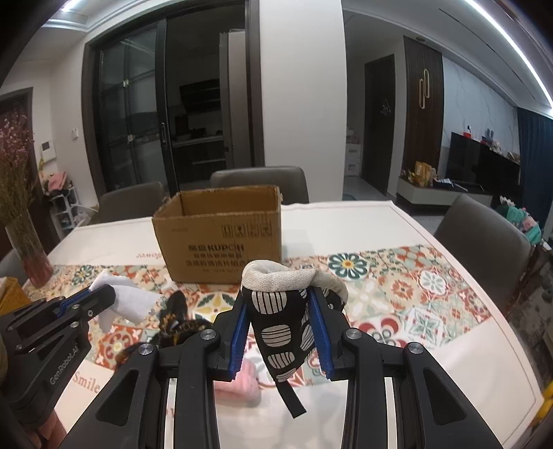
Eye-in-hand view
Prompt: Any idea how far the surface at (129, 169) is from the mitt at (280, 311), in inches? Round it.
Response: About 77 inches, straight-line.

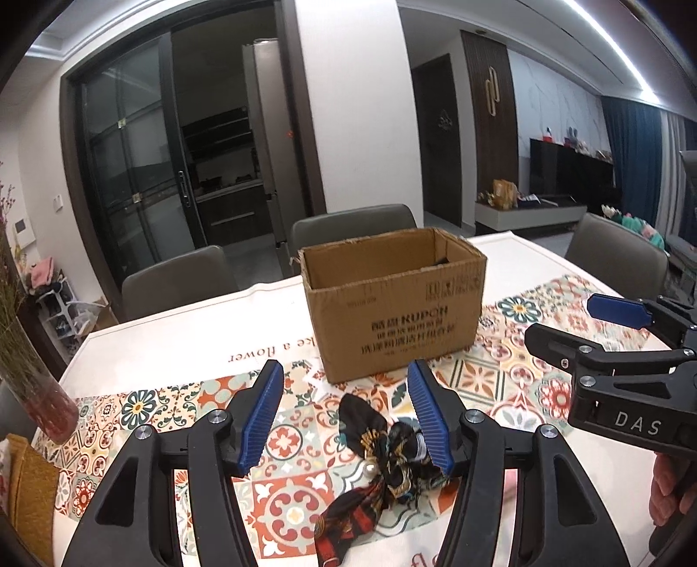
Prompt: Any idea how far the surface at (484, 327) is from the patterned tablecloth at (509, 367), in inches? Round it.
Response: About 4 inches, straight-line.

